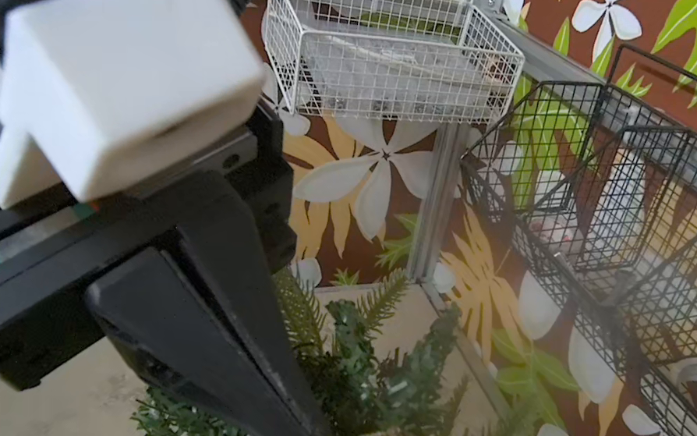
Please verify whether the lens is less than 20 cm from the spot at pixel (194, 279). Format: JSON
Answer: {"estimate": true}
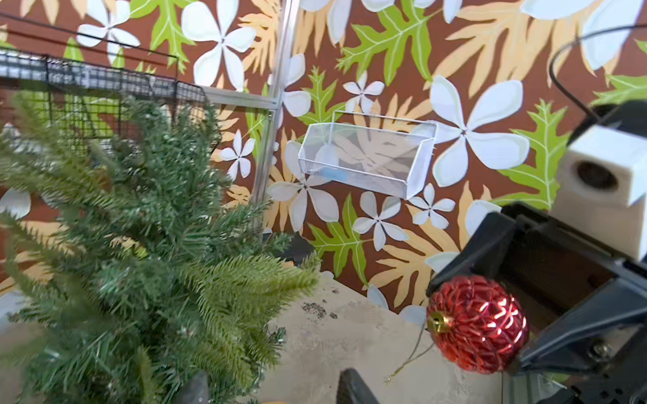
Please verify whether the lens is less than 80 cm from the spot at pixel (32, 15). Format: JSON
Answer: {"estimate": true}
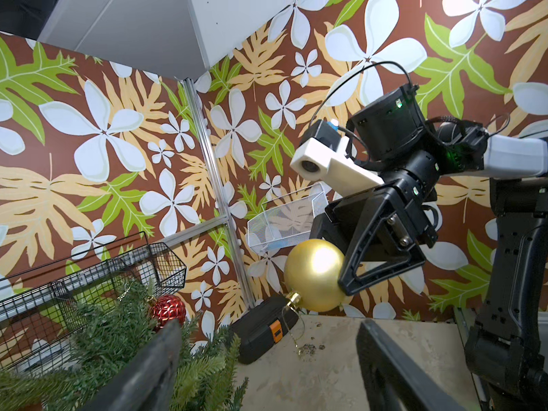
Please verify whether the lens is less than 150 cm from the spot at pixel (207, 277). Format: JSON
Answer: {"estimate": true}
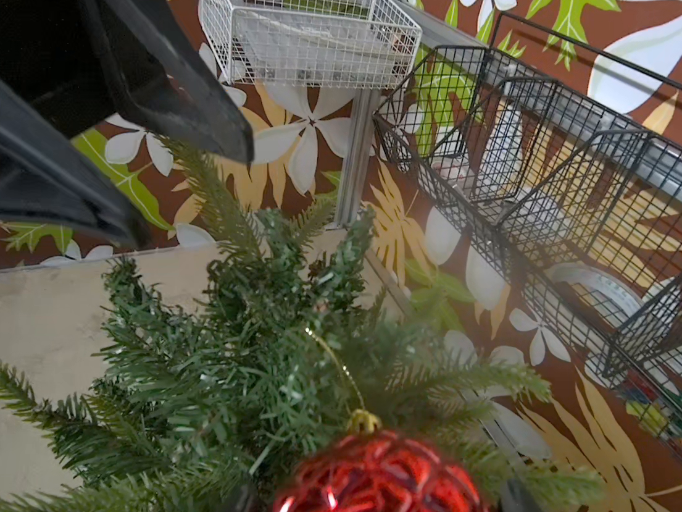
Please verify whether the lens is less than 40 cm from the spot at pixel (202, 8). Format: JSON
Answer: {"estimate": false}
